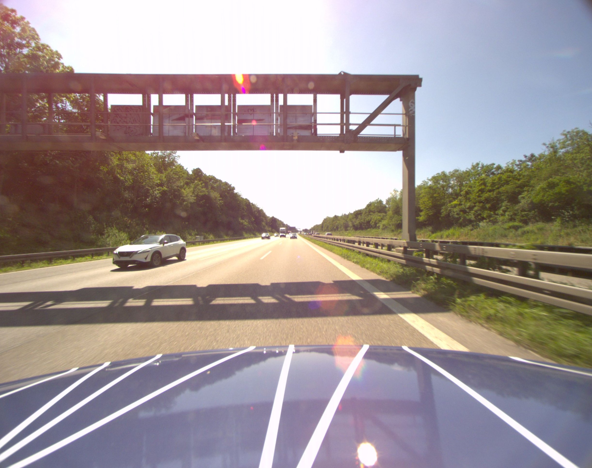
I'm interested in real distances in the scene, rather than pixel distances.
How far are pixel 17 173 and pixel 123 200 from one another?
10.9 meters

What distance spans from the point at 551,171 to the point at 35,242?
5601 cm

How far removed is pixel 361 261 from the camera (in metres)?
10.4

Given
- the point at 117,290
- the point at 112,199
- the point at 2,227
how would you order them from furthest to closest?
the point at 112,199 → the point at 2,227 → the point at 117,290

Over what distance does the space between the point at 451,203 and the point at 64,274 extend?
52101 mm

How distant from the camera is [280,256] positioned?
49.8ft

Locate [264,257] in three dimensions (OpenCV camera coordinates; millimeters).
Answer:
(-2229, 1612, 15197)

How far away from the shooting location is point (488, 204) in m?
34.6

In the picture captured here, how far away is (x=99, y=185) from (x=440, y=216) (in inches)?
2387

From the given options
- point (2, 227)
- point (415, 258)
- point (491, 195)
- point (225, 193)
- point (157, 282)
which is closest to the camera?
point (157, 282)

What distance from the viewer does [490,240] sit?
2998 cm

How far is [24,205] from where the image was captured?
1926 cm

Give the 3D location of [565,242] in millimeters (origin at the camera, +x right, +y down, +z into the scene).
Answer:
(25712, 833, 21654)

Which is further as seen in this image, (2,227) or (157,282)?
(2,227)

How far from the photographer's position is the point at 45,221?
18.5 meters

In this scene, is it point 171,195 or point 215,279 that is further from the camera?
point 171,195

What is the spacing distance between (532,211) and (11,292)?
43945 millimetres

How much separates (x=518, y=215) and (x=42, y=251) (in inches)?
1968

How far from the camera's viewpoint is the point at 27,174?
66.6 ft

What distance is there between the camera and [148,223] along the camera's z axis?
31631mm

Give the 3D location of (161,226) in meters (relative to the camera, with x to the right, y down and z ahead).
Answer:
(-22.16, -1.17, 35.74)

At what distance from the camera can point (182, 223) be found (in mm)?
42848

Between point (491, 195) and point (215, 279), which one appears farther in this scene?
point (491, 195)
